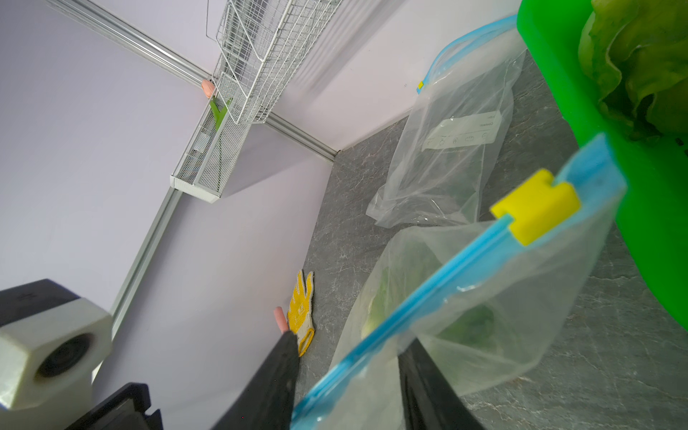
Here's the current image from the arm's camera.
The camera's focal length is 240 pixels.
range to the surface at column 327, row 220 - 694 millimeters.
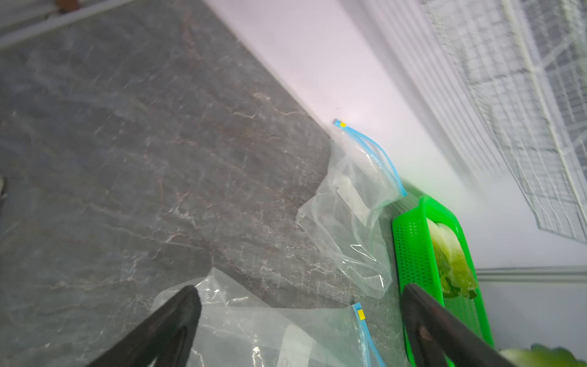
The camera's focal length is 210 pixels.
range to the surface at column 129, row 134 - 242 millimeters.
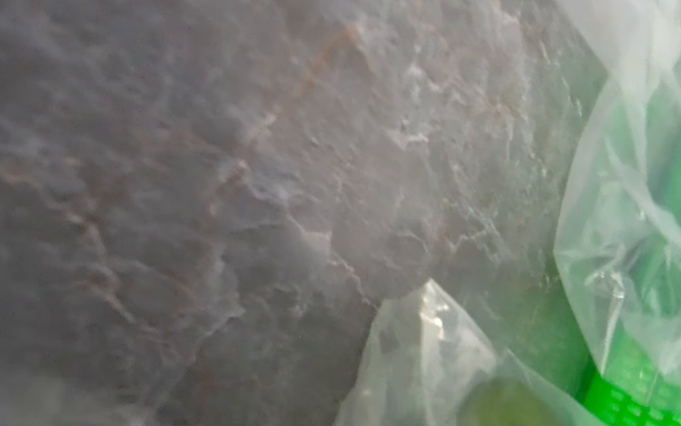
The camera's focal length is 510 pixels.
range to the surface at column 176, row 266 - 81 millimeters.
